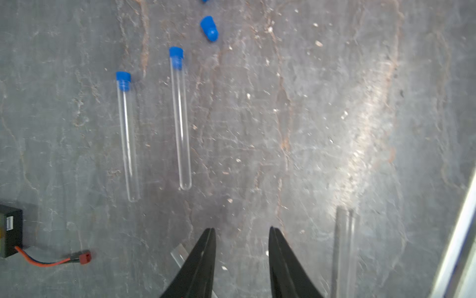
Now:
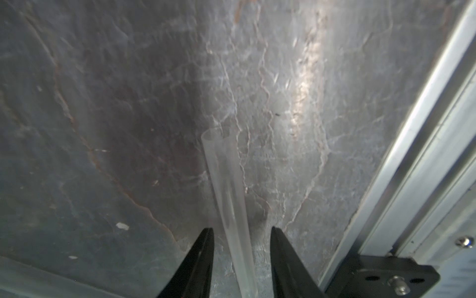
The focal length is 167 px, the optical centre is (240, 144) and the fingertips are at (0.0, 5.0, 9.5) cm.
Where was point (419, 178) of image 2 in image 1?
out of view
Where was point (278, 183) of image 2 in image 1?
[375, 252]
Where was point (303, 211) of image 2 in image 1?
[390, 279]
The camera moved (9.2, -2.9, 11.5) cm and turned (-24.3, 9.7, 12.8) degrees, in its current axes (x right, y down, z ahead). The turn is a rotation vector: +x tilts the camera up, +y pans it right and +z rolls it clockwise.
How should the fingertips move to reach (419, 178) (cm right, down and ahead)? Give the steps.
Same point in image 1: out of view, so can't triangulate
Depth by eye ≈ 9.5 cm
Right of the camera = (x − centre x) × depth ÷ focal length = (419 − 240) × 9.5 ÷ 167 = 10.2 cm
Down from the camera = (y − centre y) × depth ÷ focal length = (178 − 144) × 9.5 ÷ 167 = 1.9 cm
From the fingertips = (right, down, depth) − fingertips = (10.2, 1.9, 9.5) − (0.0, 5.0, 9.5) = (10.2, -3.1, 0.0) cm
Would closing now pinch that exact spot? no
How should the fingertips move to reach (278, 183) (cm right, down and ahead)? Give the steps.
Same point in image 1: (375, 252)
Lens distortion: small
With the camera's turn undone = (375, 252) rotated by (24.3, -9.7, -12.8) degrees = (330, 142)
Disparity in x = 330 − 278 = 52 px
Pixels from centre = 330 − 240 = 90 px
Depth = (focal length × move right − pixels from centre × move ahead) ÷ disparity = (167 × 9.2 − 90 × 11.5) ÷ 52 = (1536.4 − 1035) ÷ 52 = 501.4 ÷ 52 = 9.6 cm
Right of the camera = (x − centre x) × depth ÷ focal length = (278 − 240) × 9.6 ÷ 167 = 2.2 cm
Down from the camera = (y − centre y) × depth ÷ focal length = (183 − 144) × 9.6 ÷ 167 = 2.2 cm
From the fingertips = (right, down, depth) − fingertips = (2.2, 2.2, 9.6) − (0.0, 5.0, 9.5) = (2.2, -2.8, 0.1) cm
Would closing now pinch that exact spot? no
